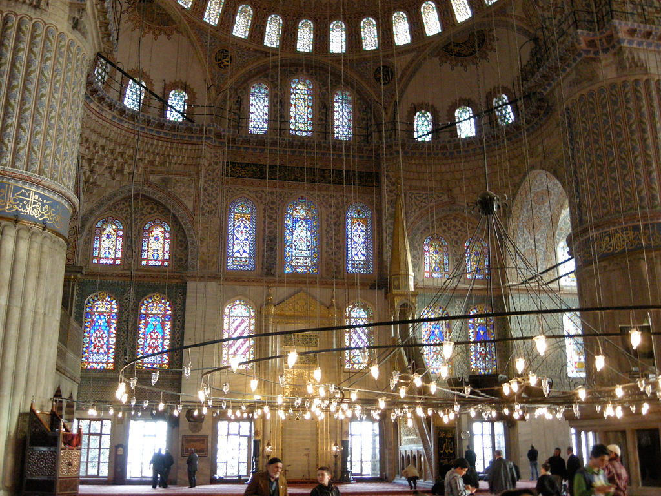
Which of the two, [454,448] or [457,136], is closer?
[454,448]

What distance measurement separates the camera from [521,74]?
1689 cm

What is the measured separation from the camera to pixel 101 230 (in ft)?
55.6

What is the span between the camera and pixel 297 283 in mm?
17469

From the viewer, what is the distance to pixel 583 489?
16.6 ft

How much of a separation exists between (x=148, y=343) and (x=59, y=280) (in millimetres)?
6180

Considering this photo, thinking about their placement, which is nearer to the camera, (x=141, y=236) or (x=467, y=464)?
(x=467, y=464)

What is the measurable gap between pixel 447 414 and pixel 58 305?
7.95 metres

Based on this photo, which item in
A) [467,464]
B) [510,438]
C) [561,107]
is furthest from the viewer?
[510,438]

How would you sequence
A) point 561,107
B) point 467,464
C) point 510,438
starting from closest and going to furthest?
point 467,464 → point 561,107 → point 510,438

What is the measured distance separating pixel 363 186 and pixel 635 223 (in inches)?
305

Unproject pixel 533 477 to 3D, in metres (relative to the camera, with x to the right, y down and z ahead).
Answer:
(4.56, 5.15, 15.87)

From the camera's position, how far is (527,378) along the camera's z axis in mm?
9977

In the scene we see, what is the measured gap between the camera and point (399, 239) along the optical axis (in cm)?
1666

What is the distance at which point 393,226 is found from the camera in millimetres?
17531

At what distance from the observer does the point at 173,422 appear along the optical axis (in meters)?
16.0

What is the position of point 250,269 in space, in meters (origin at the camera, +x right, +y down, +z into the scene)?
(-1.98, 0.53, 17.41)

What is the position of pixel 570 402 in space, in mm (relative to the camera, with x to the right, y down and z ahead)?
(3821, 2456, 11227)

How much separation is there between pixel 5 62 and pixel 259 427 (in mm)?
9672

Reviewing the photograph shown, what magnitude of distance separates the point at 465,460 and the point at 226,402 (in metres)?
9.73

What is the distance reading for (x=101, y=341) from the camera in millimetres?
16406

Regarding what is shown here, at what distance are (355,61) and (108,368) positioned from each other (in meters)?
10.1

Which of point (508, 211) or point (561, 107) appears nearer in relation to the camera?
point (561, 107)
